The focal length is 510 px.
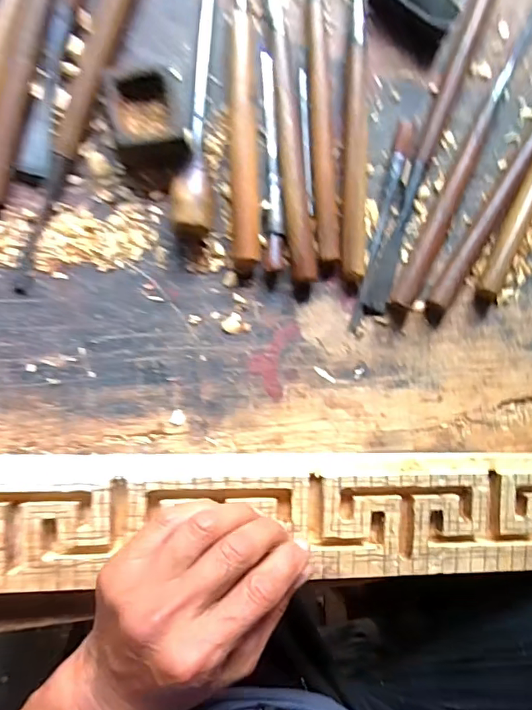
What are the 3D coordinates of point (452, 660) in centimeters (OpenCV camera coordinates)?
(16.2, 26.5, 40.2)

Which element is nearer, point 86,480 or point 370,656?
point 86,480

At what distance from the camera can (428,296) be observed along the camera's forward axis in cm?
37.1

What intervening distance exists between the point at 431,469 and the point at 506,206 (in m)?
0.20

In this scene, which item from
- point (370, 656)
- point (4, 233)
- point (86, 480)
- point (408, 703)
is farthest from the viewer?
point (370, 656)

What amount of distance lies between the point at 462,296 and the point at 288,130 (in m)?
0.17

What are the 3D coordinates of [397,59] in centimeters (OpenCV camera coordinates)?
(9.7, -20.9, 38.9)

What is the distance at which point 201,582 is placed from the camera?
0.26 meters

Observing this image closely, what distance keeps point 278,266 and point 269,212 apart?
0.123ft

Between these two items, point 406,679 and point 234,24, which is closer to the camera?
point 234,24

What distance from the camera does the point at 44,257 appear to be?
0.37m

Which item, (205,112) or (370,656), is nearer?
(205,112)

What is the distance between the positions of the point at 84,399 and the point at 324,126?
248 millimetres

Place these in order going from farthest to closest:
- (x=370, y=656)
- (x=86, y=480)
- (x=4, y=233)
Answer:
1. (x=370, y=656)
2. (x=4, y=233)
3. (x=86, y=480)

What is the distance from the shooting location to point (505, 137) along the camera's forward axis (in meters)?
0.39

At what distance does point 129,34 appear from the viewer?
0.38 metres

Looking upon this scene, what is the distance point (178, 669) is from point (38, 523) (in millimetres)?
139

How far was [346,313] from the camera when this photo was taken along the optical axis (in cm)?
37.3

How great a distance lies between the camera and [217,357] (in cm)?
36.7

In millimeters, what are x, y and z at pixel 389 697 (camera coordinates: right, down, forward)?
(113, 313, 426)

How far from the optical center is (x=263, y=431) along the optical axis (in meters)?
0.36

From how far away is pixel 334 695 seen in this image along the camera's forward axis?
44.1 centimetres

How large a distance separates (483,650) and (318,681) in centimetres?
15.6
